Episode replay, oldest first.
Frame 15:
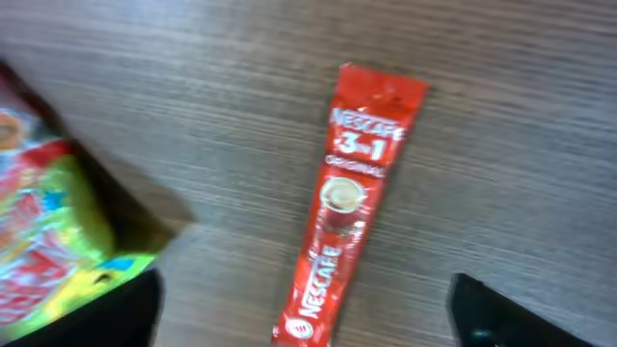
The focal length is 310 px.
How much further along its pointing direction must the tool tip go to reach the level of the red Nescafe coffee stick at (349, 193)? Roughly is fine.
2 inches
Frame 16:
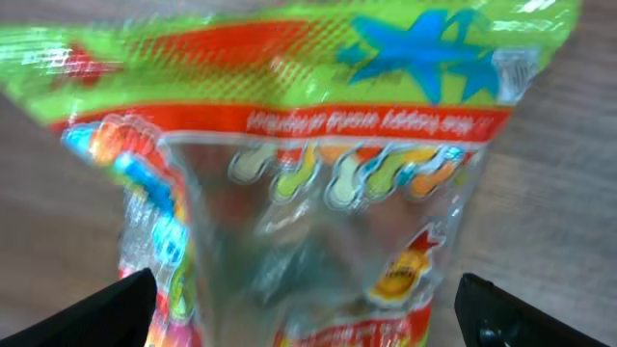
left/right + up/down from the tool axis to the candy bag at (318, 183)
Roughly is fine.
Right 0 inches, up 1 inch
